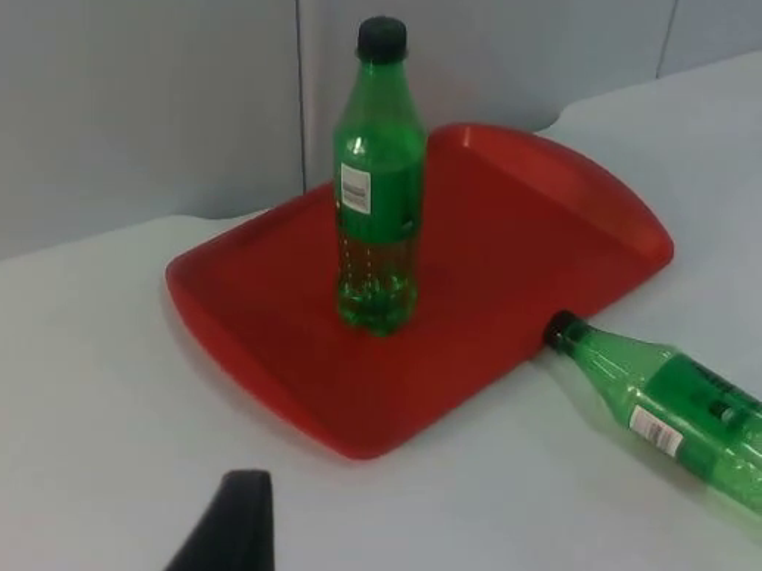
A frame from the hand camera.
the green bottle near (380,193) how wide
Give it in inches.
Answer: About 2.3 inches, judging by the image.
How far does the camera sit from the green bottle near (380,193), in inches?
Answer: The camera is 23.2 inches from the green bottle near (380,193).
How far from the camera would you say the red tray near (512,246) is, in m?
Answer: It's roughly 0.760 meters from the lens.
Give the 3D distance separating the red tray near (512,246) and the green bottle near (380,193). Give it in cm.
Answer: Looks like 21.5 centimeters.
